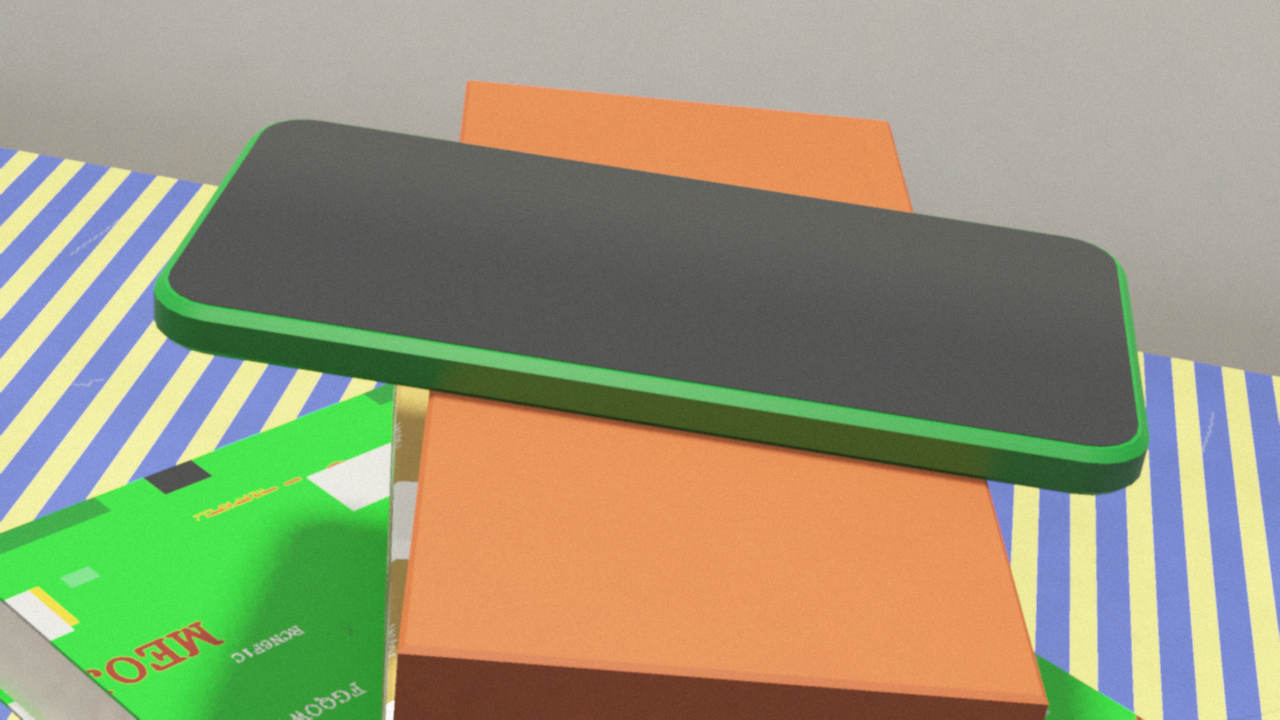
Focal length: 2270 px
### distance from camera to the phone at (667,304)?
345 mm

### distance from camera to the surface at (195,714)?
381 mm

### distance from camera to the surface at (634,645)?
284 mm

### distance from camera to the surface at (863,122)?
434 mm

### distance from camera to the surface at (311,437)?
459 mm

